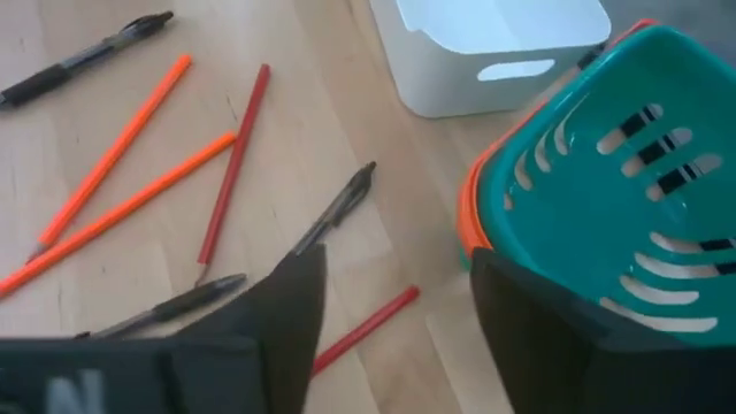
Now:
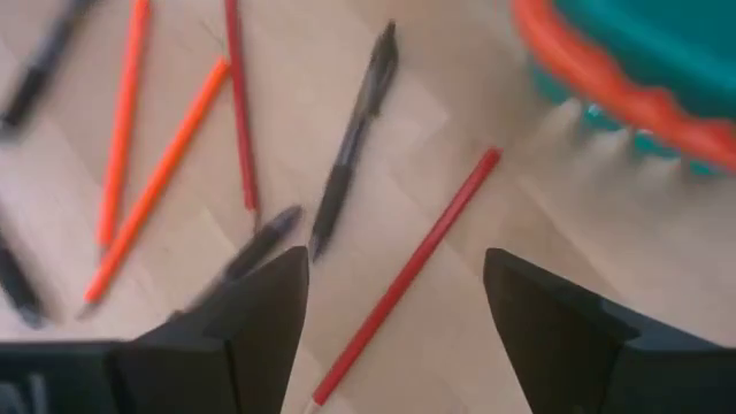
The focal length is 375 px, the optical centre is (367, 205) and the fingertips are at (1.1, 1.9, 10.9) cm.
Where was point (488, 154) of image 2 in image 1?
[410, 289]
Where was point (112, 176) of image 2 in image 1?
[86, 185]
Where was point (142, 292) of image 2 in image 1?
[57, 301]
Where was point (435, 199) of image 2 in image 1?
[357, 310]
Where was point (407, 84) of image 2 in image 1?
[368, 212]
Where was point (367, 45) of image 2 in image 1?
[350, 171]
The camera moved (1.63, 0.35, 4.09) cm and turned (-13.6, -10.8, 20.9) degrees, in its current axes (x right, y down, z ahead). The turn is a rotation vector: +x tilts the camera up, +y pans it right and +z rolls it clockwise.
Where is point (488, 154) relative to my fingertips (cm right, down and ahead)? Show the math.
In image 1: (410, 289)
Lens distortion: small
Without the rotation = (410, 289) rotated by (13.6, 10.8, -20.9) degrees = (493, 168)
Parallax in y = 168 - 154 = 14 px
Pixels from centre = 168 - 205 = -37 px
Depth = (focal length * move down - pixels from centre * move ahead) / parallax = (375 * 0.35 - (-37) * 4.09) / 14 = (131.25 - (-151.33)) / 14 = 282.58 / 14 = 20.2 cm
Right of the camera = (x - centre x) * depth / focal length = (488 - 367) * 20.2 / 375 = 6.5 cm
Down from the camera = (y - centre y) * depth / focal length = (154 - 205) * 20.2 / 375 = -2.7 cm
From the fingertips = (right, down, depth) - fingertips = (6.5, -2.7, 20.2) - (1.1, 1.9, 10.9) = (5.4, -4.6, 9.3) cm
Is that point where the fingertips would close? no
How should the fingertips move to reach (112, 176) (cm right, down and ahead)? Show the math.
In image 1: (86, 185)
Lens distortion: small
Without the rotation = (86, 185) rotated by (13.6, 10.8, -20.9) degrees = (175, 183)
Parallax in x = 175 - 112 = 63 px
Pixels from centre = 175 - 367 = -192 px
Depth = (focal length * move right - pixels from centre * move ahead) / parallax = (375 * 1.63 - (-192) * 4.09) / 63 = (611.25 - (-785.28)) / 63 = 1396.53 / 63 = 22.2 cm
Right of the camera ~ -15.3 cm
Down from the camera ~ -1.8 cm
From the fingertips = (right, down, depth) - fingertips = (-15.3, -1.8, 22.2) - (1.1, 1.9, 10.9) = (-16.4, -3.7, 11.3) cm
Is that point where the fingertips would close? no
